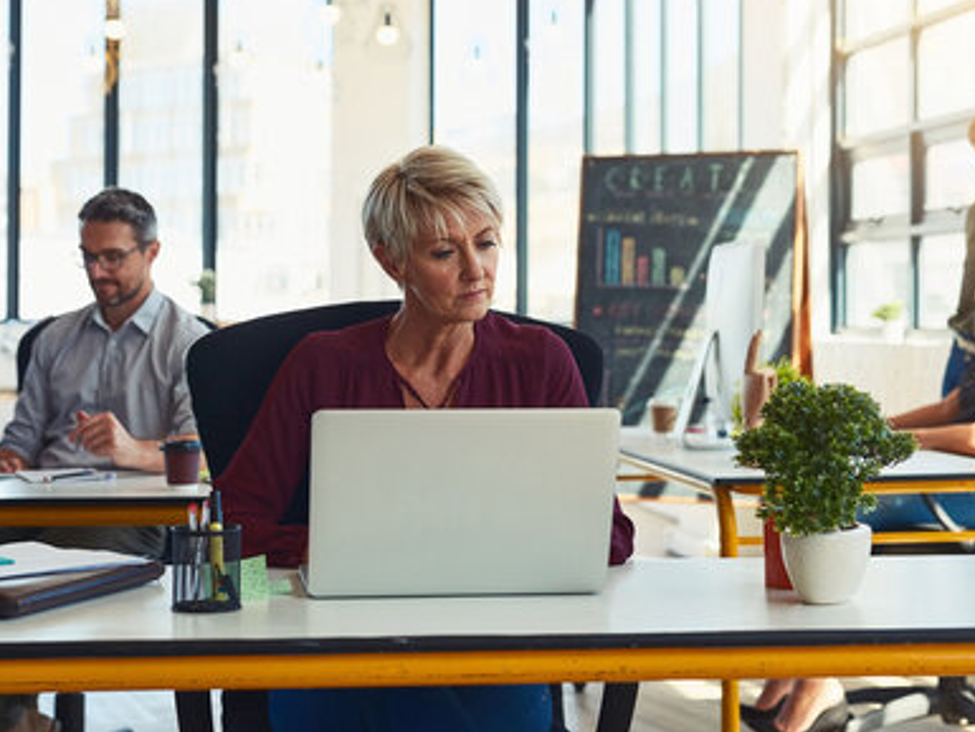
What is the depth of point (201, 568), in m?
1.521
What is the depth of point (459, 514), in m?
1.499
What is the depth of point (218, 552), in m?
1.522
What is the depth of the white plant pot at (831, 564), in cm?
156.2
